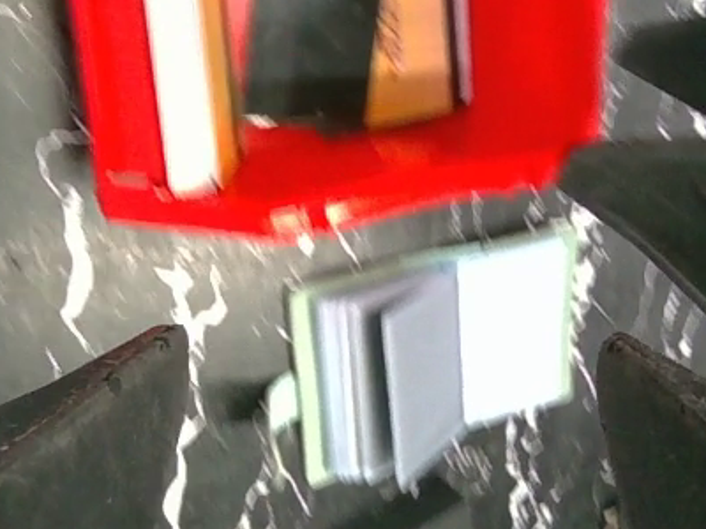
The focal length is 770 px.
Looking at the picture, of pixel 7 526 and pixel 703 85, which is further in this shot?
pixel 703 85

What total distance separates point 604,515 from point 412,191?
353 millimetres

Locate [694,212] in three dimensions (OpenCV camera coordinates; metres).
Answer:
(0.085, -0.013, 0.183)

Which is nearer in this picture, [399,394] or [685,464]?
[685,464]

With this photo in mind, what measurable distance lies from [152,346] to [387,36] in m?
0.216

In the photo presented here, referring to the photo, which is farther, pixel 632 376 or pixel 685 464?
pixel 632 376

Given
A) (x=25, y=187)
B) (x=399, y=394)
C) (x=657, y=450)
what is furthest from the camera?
(x=399, y=394)

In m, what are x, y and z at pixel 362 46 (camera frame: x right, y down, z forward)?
(0.004, -0.089, 0.311)

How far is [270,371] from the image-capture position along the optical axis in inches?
13.59

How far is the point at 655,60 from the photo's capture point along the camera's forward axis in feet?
0.761

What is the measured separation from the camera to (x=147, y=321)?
31.1 cm

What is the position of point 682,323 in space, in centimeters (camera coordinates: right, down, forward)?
(21.5, 3.9, 48.4)

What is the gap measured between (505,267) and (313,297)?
10.3 centimetres

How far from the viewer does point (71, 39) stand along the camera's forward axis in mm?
266

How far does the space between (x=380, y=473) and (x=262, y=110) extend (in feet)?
0.590

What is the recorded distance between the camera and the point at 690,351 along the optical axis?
1.636ft

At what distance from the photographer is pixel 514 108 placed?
0.317 m

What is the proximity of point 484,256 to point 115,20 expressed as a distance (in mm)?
209

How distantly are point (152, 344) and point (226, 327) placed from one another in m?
0.194

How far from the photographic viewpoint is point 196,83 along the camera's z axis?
238 mm

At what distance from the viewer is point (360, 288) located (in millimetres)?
346

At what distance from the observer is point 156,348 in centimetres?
13.4

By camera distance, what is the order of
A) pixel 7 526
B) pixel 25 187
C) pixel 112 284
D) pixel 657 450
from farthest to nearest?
pixel 112 284 → pixel 25 187 → pixel 657 450 → pixel 7 526
